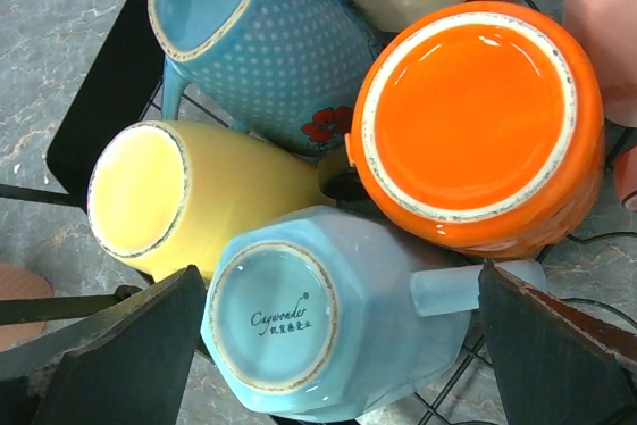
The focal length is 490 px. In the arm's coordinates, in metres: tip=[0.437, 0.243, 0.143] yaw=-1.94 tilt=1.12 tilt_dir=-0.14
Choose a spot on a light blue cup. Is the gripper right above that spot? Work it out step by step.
Light blue cup: pixel (342, 302)
Where the gripper would land: (339, 277)
Gap right in the picture: about 0.003 m
Gap up in the picture: about -0.007 m
Picture right, in the arm's axes = (cos(yaw), sin(yaw)) = (cos(-1.94), sin(-1.94)) = (-0.361, -0.933)
Picture up, in the arm's axes = (-sin(yaw), cos(yaw)) = (0.933, -0.361)
Move = gap right * picture right + gap up * picture up = 0.003 * (-0.361, -0.933) + (-0.007) * (0.933, -0.361) = (-0.008, 0.000) m
Target = tip + move = (0.437, 0.243) + (-0.008, 0.000) = (0.429, 0.243) m
Length of the move = sqrt((-0.008)^2 + 0.000^2) = 0.008 m
Lined up (within 0.02 m)? 0.008 < 0.02, so yes
